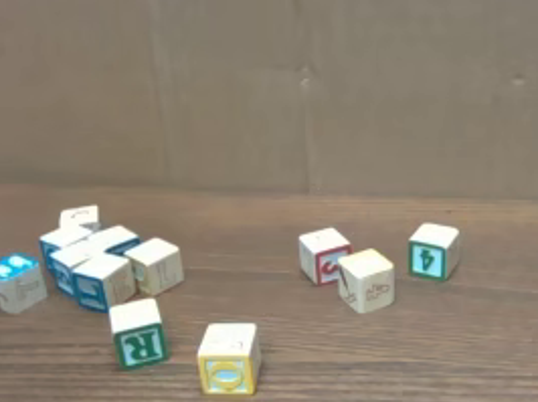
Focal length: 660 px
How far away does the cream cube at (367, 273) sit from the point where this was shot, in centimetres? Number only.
44.6
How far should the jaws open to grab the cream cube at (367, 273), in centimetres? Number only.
3.7
